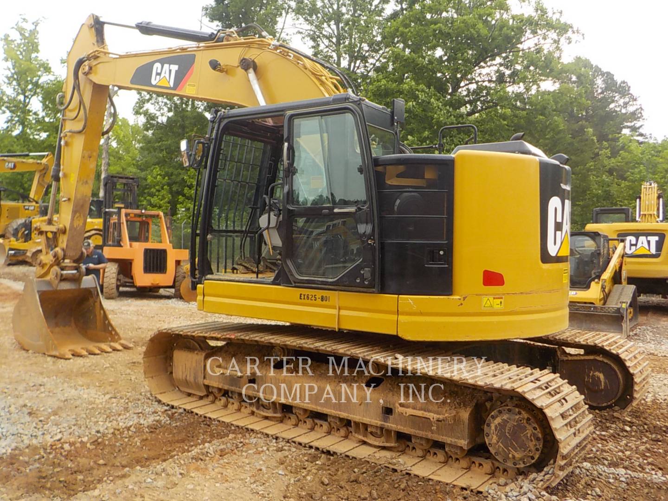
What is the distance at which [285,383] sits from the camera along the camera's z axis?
5078 millimetres

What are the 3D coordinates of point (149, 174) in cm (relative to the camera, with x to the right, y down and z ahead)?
(-864, -357, 2781)

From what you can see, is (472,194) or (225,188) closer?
(472,194)

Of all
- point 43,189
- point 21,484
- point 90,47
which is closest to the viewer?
point 21,484

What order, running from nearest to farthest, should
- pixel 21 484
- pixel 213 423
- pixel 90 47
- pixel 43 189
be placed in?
pixel 21 484 → pixel 213 423 → pixel 90 47 → pixel 43 189

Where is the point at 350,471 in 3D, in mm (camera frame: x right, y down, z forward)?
(114, 1570, 4234)

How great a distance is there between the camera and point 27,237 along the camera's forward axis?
67.3 feet

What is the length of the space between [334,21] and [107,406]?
23.7 metres

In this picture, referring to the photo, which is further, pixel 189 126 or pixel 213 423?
pixel 189 126

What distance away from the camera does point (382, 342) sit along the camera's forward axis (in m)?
4.83

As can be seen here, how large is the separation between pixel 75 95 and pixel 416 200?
17.5ft

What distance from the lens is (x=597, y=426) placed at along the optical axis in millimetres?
5254

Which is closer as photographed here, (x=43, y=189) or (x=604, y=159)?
(x=43, y=189)

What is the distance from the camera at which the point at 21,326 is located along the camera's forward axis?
7898 millimetres

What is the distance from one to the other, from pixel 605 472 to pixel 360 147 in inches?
115

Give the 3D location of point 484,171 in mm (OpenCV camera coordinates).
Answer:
(1074, -564, 4246)

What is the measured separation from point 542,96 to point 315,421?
1848cm

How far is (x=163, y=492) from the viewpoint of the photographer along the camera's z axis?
3857mm

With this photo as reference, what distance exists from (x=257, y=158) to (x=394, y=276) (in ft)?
7.55

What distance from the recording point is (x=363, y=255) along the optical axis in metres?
4.39

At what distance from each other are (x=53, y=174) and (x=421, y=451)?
6.04 m

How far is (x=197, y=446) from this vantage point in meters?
4.66

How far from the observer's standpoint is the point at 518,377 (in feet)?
13.0
